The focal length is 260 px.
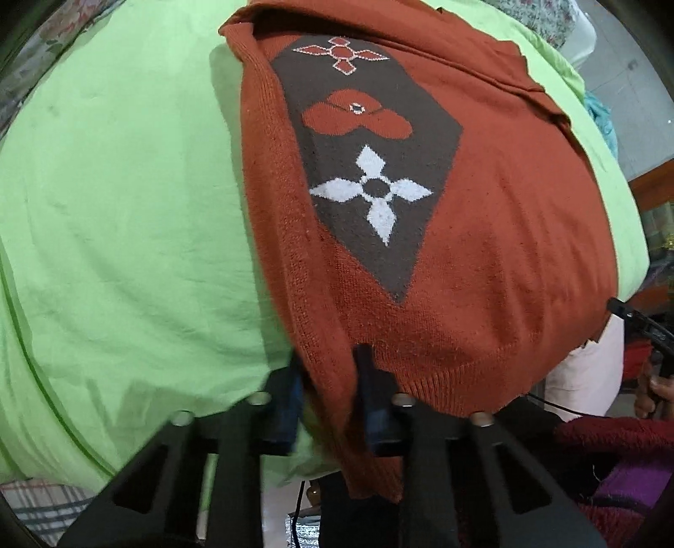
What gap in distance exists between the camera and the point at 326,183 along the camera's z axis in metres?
0.13

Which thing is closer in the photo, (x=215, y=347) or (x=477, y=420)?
(x=477, y=420)

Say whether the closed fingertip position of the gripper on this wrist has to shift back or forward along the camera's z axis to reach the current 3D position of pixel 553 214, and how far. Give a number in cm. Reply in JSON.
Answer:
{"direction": "forward", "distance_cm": 4.3}

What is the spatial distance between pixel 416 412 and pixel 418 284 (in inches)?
2.89

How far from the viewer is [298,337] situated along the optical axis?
3.95 inches

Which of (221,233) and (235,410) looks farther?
(221,233)

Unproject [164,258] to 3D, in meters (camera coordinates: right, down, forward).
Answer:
(-0.086, -0.011, 0.111)

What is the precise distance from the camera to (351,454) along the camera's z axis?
0.10 metres

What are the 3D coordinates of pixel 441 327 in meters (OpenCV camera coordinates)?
(0.056, 0.025, 0.126)

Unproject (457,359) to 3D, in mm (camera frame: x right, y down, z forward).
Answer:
(69, 44, 130)

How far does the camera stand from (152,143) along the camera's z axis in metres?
0.12

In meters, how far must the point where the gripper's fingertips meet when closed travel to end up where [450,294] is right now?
0.07

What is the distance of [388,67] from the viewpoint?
0.540 ft

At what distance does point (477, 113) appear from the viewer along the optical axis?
0.17 metres

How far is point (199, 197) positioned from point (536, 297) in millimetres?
225

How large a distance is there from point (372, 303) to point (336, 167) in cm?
7.5

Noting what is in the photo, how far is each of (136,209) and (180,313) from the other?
0.220 feet

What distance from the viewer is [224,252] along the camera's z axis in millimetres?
118

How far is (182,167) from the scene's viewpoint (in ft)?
0.40

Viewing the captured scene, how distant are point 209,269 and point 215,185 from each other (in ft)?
0.15

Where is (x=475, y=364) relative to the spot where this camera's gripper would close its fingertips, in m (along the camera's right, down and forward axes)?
(0.083, 0.015, 0.001)

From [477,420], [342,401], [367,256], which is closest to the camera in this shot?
[477,420]

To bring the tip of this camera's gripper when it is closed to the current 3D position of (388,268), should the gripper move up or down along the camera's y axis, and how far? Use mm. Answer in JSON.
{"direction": "up", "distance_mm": 41}

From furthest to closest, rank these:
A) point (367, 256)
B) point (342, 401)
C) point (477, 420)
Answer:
point (367, 256) → point (342, 401) → point (477, 420)

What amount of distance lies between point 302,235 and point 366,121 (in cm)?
9.7

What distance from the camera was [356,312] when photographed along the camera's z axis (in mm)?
126

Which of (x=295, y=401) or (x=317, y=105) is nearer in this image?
(x=295, y=401)
